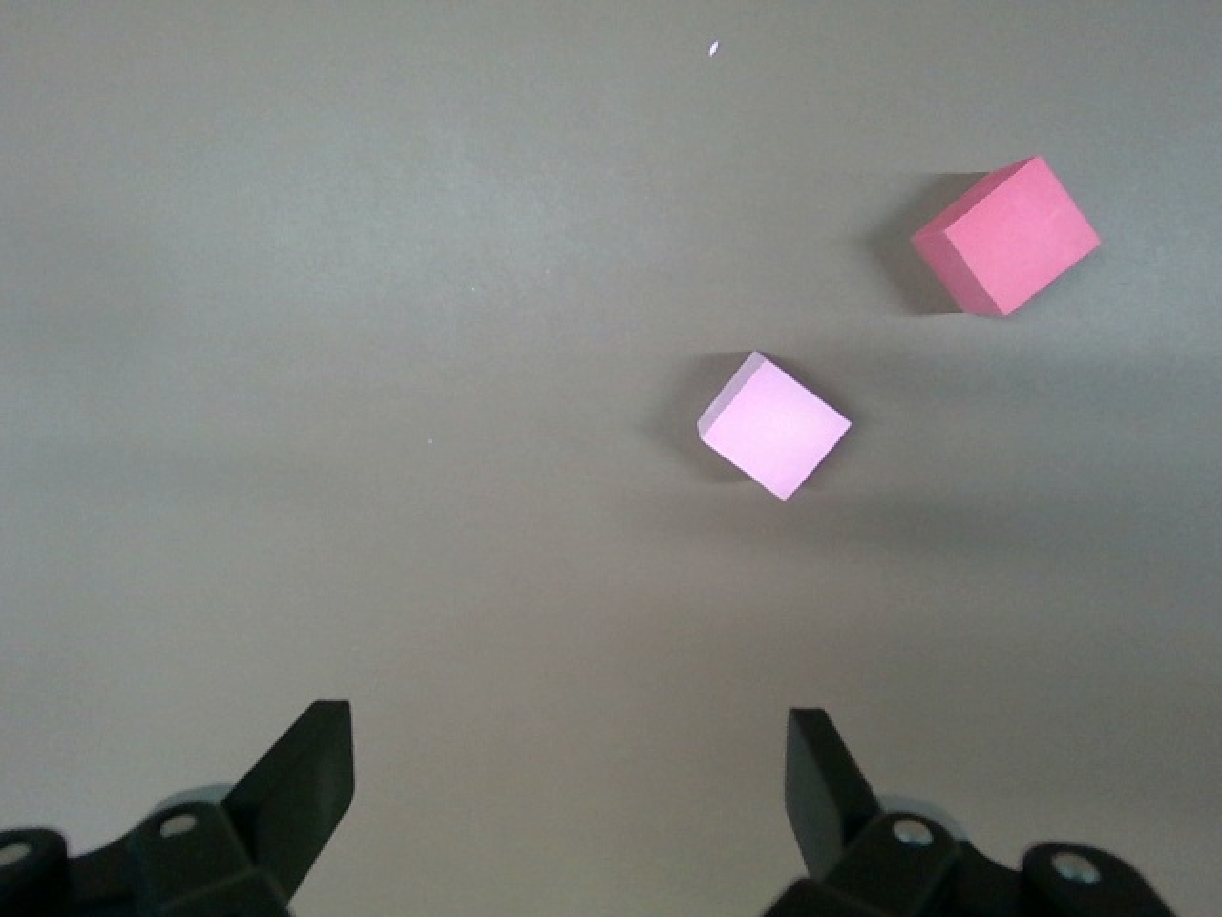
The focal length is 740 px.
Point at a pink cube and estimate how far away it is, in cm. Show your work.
Position in the image: (776, 426)
Opposite edges: (740, 468), (803, 384)
Span in pixels = √((803 - 740)² + (468 - 384)²) = 105 px
Physical span ≈ 6.0 cm
Depth = focal length × physical span / span in pixels = 740 × 6.0 / 105 = 42.3 cm
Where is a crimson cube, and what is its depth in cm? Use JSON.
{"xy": [1007, 235], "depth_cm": 39.6}
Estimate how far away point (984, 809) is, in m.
0.540
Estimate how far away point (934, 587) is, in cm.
50.6
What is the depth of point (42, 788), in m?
0.610
